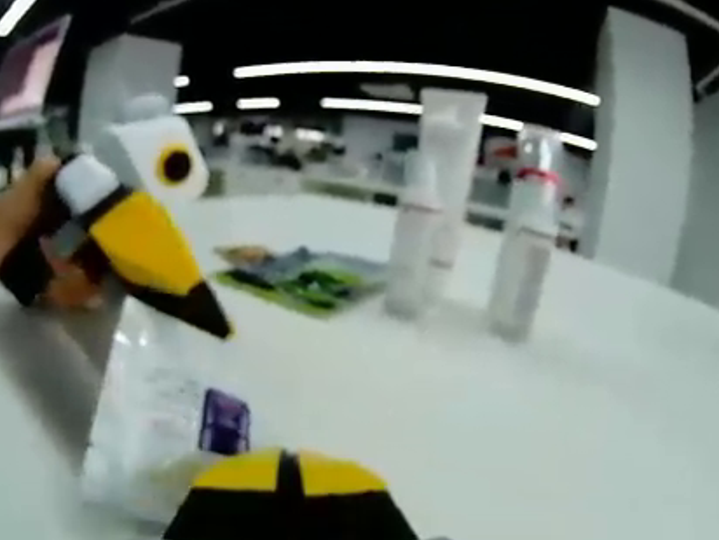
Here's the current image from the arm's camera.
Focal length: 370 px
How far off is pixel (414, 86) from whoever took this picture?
Somewhere near 168.2 in.
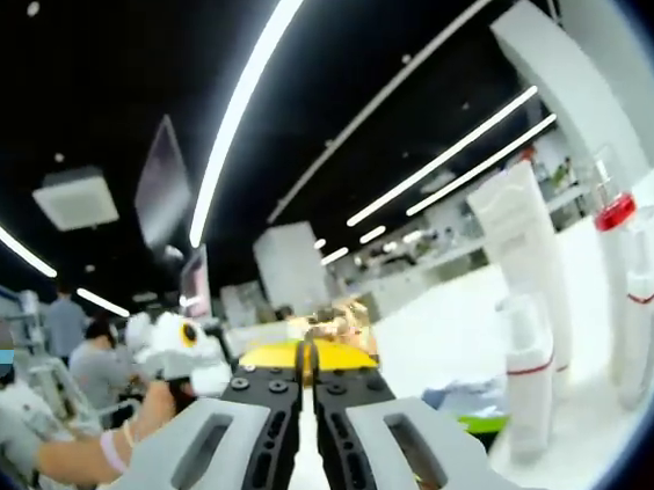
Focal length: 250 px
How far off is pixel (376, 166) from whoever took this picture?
Somewhere near 159.5 in.
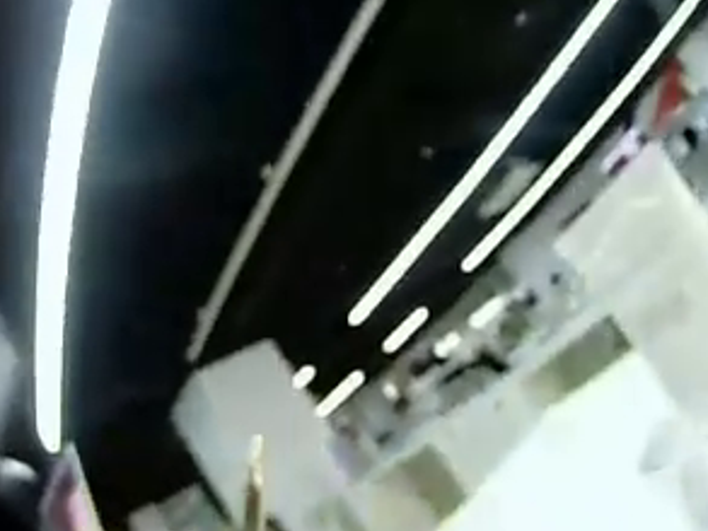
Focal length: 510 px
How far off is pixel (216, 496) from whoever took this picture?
Somewhere near 180.8 in.
